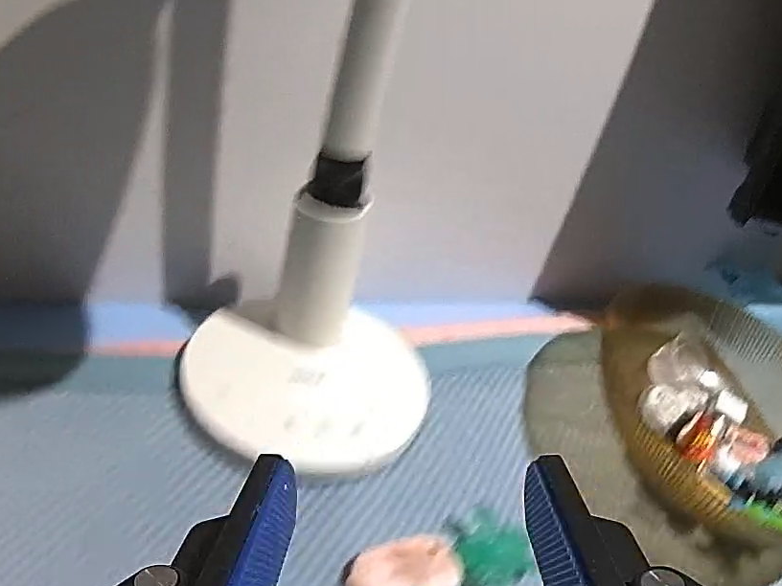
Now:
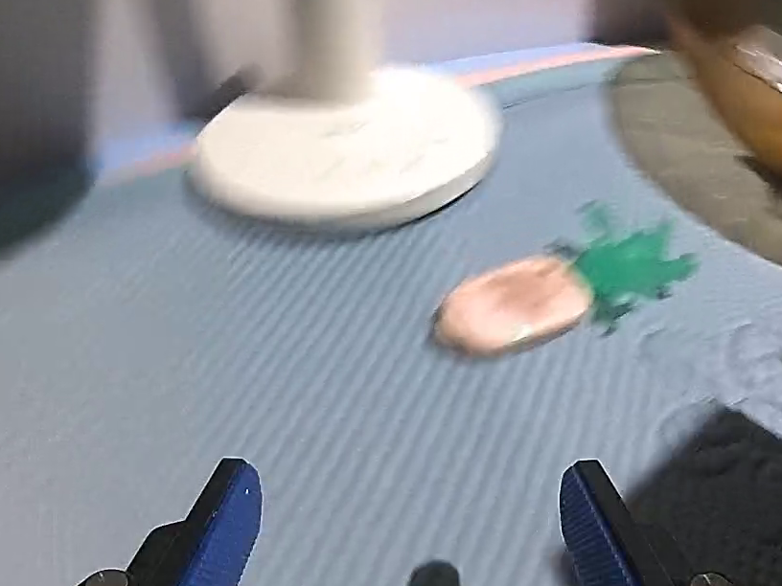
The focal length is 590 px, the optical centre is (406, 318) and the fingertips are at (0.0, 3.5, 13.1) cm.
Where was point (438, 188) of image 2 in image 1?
[370, 460]
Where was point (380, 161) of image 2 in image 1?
[331, 422]
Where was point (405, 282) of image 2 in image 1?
[329, 533]
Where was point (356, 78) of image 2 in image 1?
[323, 329]
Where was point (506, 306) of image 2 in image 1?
[400, 574]
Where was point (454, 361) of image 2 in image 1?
out of view
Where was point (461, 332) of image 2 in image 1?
out of view
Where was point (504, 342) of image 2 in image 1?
out of view
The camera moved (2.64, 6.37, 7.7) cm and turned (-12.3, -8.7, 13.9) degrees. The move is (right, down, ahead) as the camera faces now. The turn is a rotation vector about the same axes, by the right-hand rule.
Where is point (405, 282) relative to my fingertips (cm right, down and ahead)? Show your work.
Same point in image 1: (329, 533)
Lens distortion: too large to triangulate
Estimated depth ≈ 23.3 cm
Right of the camera = (x − centre x) × depth ÷ focal length = (405 − 406) × 23.3 ÷ 590 = 0.0 cm
Down from the camera = (y − centre y) × depth ÷ focal length = (282 − 318) × 23.3 ÷ 590 = -1.4 cm
Offset = (right, down, depth) − fingertips = (0.0, -1.4, 23.3) − (0.0, 3.5, 13.1) = (0.0, -4.9, 10.2) cm
Is that point where the fingertips would close? no
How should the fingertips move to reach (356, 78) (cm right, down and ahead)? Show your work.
Same point in image 1: (323, 329)
Lens distortion: too large to triangulate
Estimated depth ≈ 30.8 cm
Right of the camera ≈ -2.8 cm
Down from the camera ≈ -13.3 cm
Offset = (right, down, depth) − fingertips = (-2.8, -13.3, 30.8) − (0.0, 3.5, 13.1) = (-2.8, -16.8, 17.7) cm
Is that point where the fingertips would close? no
